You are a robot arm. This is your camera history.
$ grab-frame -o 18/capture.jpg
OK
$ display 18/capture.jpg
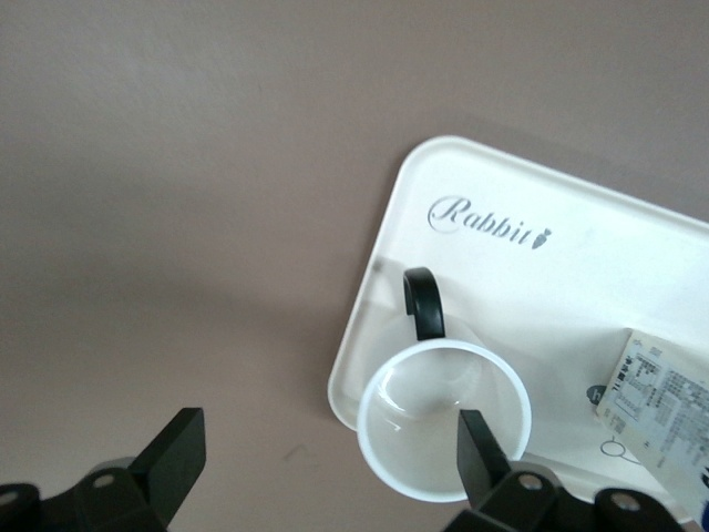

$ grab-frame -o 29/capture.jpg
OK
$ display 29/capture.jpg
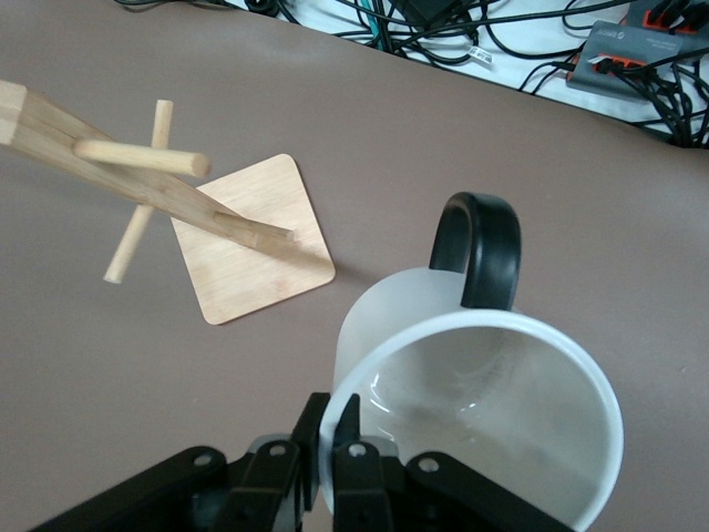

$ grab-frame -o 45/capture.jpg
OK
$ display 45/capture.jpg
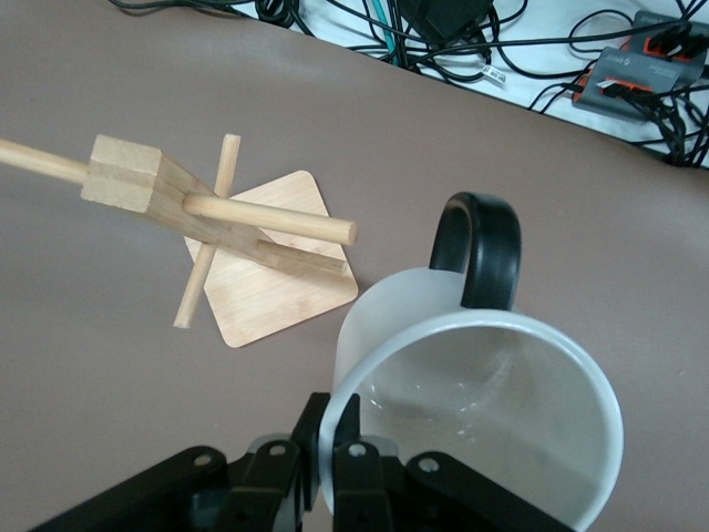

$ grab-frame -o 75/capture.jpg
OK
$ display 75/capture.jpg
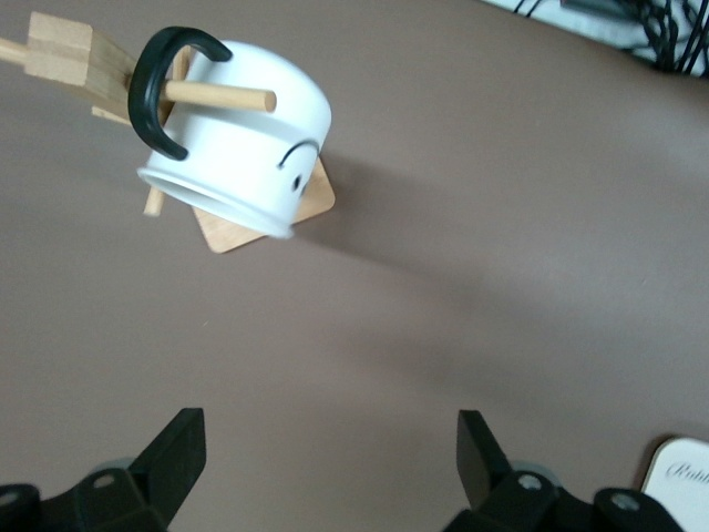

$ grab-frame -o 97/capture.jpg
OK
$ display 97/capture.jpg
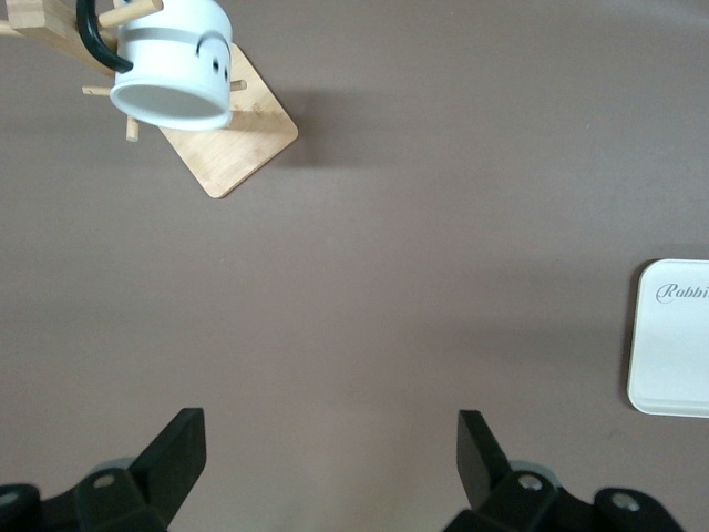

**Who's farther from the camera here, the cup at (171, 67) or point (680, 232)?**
Point (680, 232) lies farther out.

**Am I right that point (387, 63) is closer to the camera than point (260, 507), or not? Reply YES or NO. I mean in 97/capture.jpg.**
YES.

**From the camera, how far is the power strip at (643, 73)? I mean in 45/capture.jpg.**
About 48.0 cm from the camera.

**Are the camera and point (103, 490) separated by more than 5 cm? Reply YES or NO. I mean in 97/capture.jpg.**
YES.

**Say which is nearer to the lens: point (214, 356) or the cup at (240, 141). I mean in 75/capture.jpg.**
It's the cup at (240, 141).

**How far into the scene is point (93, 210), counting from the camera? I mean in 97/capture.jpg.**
Depth: 64.5 cm.

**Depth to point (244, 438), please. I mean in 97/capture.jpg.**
Maybe 66.9 cm.

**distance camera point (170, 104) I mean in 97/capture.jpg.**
I'd say 35.6 cm.

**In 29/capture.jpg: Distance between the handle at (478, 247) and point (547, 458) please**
~9.2 cm

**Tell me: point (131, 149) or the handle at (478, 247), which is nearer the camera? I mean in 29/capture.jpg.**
It's the handle at (478, 247).

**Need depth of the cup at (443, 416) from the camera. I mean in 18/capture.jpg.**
32.0 cm, roughly.

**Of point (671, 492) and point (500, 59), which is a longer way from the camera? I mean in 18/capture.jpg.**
Point (500, 59), I'd say.

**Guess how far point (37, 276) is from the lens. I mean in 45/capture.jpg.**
I'd estimate 48.0 cm.

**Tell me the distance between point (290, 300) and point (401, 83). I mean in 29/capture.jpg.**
Around 28.6 cm.

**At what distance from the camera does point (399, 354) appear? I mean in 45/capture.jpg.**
20.2 cm.

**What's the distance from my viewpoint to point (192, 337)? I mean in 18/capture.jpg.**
31.9 cm, roughly.

